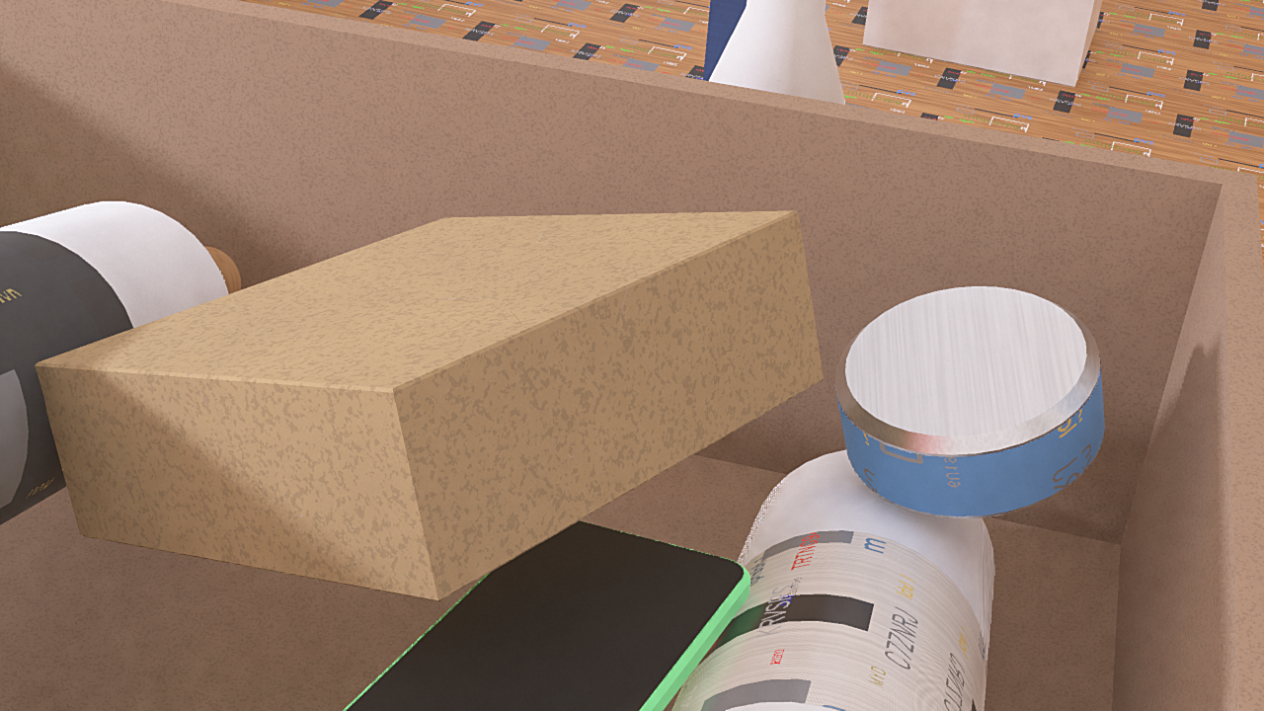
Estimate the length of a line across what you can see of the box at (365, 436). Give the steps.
True span ≈ 23.1 cm
Edge pixels: (85, 536), (808, 279)
Span in the image = √((808 - 85)² + (536 - 279)²) = 767 px
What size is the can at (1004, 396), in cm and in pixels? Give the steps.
True span ≈ 8.2 cm
Edge pixels: (841, 424), (1101, 381)
Span in the image = √((1101 - 841)² + (424 - 381)²) = 264 px
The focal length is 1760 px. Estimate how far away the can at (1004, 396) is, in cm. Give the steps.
Distance from the camera = focal length · true span / span in the image = 1760 · 8.2 / 264 = 54.7 cm
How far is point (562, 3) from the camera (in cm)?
324.0
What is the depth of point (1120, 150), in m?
2.879
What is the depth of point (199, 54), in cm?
71.2
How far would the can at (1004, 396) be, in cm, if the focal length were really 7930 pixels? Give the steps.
Distance from the camera = focal length · true span / span in the image = 7930 · 8.2 / 264 = 246.3 cm
